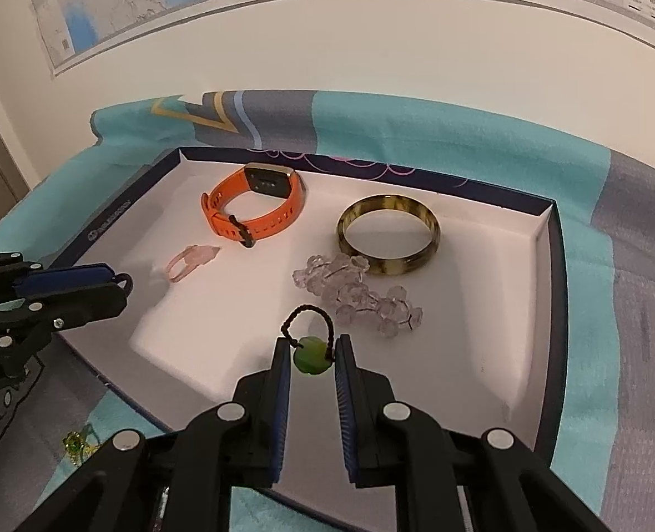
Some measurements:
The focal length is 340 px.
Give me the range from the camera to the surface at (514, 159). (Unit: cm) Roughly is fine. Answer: Roughly 22 cm
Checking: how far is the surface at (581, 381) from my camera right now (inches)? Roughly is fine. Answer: Roughly 5 in
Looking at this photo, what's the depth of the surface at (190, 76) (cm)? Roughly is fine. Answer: Roughly 33 cm
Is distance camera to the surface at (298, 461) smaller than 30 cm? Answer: Yes
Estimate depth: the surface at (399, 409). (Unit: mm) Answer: Roughly 77 mm
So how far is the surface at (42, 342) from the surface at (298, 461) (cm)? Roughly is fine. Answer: Roughly 12 cm
